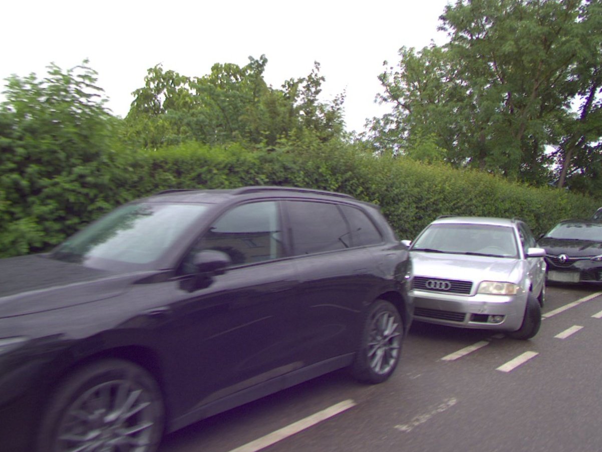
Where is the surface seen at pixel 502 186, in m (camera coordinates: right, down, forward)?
(6.82, -1.32, 18.39)

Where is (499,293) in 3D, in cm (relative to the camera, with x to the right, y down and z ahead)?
(222, 73, 610)

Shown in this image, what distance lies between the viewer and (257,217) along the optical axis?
3.59m

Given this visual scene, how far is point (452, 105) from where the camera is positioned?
77.8ft

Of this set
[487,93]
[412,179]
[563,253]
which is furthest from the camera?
[487,93]

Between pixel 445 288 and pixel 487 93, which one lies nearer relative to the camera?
pixel 445 288

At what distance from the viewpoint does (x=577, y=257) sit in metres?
11.3

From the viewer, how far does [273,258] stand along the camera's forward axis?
360 cm

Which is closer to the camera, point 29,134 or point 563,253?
point 29,134

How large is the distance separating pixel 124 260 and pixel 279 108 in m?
9.44

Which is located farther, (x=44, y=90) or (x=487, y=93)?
(x=487, y=93)

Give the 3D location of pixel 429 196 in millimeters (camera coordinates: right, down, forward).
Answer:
(3295, -751, 13690)

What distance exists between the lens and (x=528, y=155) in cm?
2764

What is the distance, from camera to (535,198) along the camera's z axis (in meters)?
20.1

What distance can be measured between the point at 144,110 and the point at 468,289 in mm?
21134

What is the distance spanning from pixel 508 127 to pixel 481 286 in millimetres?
25488

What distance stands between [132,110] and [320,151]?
15.8m

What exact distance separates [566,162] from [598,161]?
5.13ft

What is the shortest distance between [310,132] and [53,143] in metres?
6.81

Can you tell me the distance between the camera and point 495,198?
16932mm

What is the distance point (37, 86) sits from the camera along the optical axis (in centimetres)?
628

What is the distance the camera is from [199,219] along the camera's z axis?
3.22 metres

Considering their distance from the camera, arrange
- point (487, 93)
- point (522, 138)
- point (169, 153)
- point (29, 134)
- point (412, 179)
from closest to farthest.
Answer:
1. point (29, 134)
2. point (169, 153)
3. point (412, 179)
4. point (487, 93)
5. point (522, 138)
